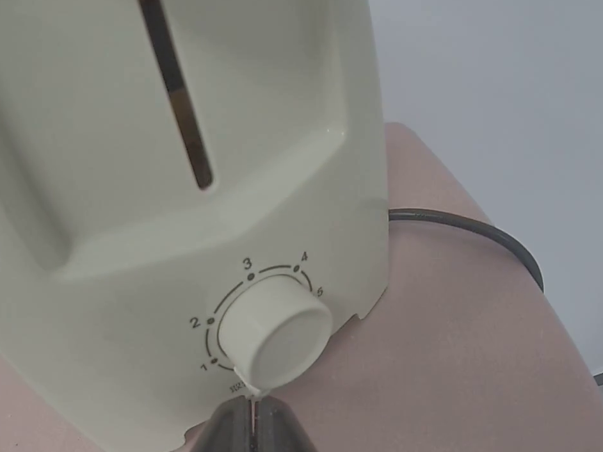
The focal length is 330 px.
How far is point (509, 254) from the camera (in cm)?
14.0
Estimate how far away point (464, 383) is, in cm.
9.9
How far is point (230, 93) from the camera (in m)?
0.071
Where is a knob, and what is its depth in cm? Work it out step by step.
Location: (276, 328)
Edge pixels: (235, 370), (311, 293)
Size in the image = √((311 - 235)² + (370 - 293)²) = 108 px
Physical size ≈ 2.7 cm
Depth = focal length × physical size / size in the image = 330 × 2.7 / 108 = 8.3 cm
